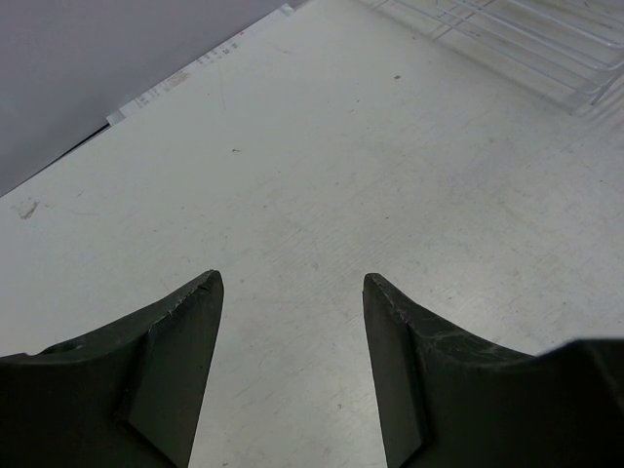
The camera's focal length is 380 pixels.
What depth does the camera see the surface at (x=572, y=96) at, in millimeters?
379
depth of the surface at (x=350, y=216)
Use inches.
14.3
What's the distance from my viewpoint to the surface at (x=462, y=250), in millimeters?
325
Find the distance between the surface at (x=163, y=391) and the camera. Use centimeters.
9.0
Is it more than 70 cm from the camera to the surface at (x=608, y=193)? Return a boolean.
false
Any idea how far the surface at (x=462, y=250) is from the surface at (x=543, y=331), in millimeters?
85
